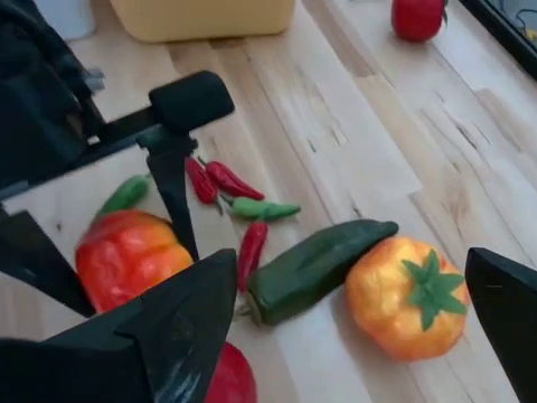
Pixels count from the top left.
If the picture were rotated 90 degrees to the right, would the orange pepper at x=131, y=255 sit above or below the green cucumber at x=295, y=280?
above

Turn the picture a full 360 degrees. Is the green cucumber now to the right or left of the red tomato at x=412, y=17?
left

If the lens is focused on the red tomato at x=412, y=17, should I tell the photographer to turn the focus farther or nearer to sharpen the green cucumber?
nearer

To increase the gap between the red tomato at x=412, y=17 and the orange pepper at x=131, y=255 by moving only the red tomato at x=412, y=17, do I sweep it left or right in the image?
right

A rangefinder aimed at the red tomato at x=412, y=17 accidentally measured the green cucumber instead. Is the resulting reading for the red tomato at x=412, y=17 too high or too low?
too low

